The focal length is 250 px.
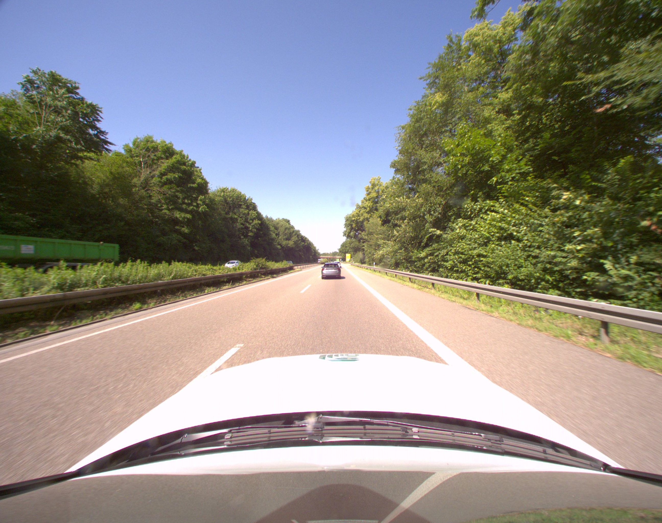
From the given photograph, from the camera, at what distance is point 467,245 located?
1131 centimetres

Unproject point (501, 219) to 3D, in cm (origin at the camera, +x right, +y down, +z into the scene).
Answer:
(665, -161, 995)

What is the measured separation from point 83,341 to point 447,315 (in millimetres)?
8266

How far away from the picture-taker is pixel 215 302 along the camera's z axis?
9.56 m

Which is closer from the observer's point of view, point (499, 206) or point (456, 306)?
point (456, 306)

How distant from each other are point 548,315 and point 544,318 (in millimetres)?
613

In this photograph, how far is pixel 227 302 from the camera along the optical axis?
9481 millimetres

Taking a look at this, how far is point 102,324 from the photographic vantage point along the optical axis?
6520 millimetres

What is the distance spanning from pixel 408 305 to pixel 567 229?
5.37 meters

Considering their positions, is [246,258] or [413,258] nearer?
[413,258]

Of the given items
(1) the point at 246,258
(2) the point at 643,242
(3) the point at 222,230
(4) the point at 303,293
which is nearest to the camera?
(2) the point at 643,242

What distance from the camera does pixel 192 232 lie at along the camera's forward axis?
45073 millimetres

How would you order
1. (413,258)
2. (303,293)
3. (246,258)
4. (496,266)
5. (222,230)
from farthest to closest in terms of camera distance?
(246,258), (222,230), (413,258), (303,293), (496,266)

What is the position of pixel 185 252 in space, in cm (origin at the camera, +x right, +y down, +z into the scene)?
(-2440, -126, 4026)

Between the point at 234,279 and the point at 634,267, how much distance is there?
60.7 ft

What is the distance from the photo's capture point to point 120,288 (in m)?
7.94

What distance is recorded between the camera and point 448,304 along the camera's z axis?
333 inches

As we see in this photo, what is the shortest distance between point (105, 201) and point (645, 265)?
37016 mm

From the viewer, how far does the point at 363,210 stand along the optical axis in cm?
4985

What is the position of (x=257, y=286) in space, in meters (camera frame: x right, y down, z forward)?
(-5.01, 1.67, 15.78)

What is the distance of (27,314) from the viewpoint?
19.2 feet

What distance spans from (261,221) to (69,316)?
65198 millimetres

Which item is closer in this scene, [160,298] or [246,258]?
[160,298]
